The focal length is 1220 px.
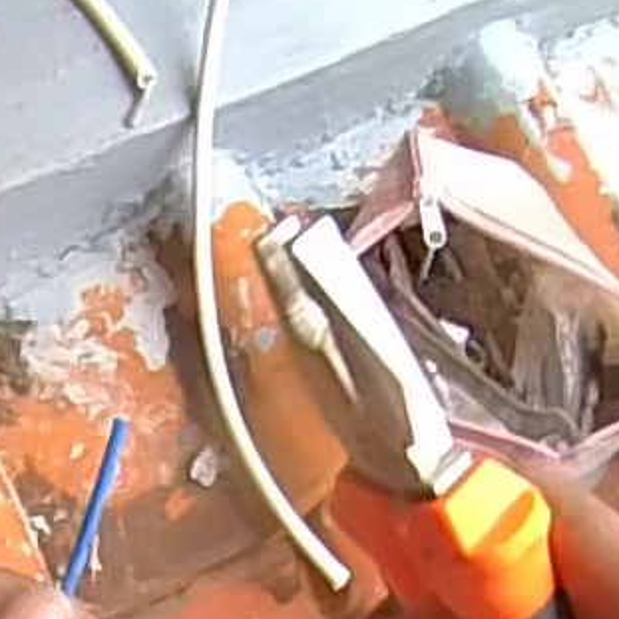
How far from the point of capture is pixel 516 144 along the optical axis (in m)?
0.667

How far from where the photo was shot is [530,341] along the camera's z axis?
2.012 feet

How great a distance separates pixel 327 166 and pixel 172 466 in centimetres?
19.6

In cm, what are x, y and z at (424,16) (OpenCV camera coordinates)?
(6.3, -15.9, 65.8)

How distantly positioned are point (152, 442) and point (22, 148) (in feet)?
0.533

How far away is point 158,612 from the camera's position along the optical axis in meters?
0.603

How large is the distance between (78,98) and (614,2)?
1.101 feet

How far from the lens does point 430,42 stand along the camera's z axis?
26.97 inches

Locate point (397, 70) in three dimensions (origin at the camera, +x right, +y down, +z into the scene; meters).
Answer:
(0.050, -0.136, 0.690)

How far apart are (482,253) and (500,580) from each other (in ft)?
1.305

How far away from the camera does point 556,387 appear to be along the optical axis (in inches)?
23.37

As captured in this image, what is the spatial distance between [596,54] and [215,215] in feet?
0.875

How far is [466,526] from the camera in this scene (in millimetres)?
257

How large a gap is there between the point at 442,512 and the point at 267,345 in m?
0.358

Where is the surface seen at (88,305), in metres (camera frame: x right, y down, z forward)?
(-0.118, -0.002, 0.652)

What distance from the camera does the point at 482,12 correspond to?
68.0cm

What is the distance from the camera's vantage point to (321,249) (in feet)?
0.805

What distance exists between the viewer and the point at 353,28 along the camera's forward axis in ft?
2.129
